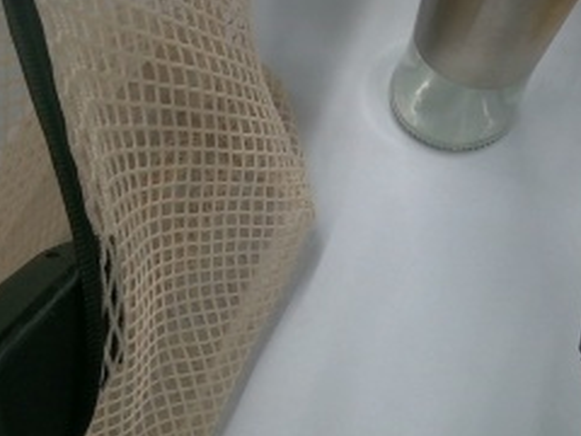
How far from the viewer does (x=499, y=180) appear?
251 millimetres

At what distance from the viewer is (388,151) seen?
10.25 inches

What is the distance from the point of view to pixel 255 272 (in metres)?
0.229

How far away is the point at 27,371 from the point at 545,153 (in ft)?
0.831

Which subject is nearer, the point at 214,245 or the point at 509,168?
the point at 214,245

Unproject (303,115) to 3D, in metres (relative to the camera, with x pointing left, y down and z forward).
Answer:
(-0.007, -0.053, 0.270)

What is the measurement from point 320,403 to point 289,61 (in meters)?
0.175

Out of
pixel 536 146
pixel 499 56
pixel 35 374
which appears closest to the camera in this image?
pixel 35 374

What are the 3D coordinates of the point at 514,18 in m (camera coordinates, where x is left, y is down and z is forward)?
(-0.080, -0.071, 0.186)

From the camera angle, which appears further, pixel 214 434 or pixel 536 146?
pixel 536 146

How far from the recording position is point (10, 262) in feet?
0.736

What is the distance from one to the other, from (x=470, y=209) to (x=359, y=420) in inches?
4.31

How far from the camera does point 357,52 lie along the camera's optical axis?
285 mm

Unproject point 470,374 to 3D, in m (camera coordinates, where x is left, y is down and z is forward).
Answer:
(-0.076, 0.066, 0.218)

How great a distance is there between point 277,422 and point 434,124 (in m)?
0.152

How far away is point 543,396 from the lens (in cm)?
21.3

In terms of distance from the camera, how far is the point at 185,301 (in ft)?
0.711

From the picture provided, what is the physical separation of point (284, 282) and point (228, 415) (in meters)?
0.060

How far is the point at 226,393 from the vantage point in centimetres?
21.4

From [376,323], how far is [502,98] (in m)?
0.112

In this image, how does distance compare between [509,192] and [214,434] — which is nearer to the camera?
[214,434]

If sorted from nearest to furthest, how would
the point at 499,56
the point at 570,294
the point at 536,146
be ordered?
the point at 499,56 → the point at 570,294 → the point at 536,146

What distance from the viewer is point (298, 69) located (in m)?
0.282
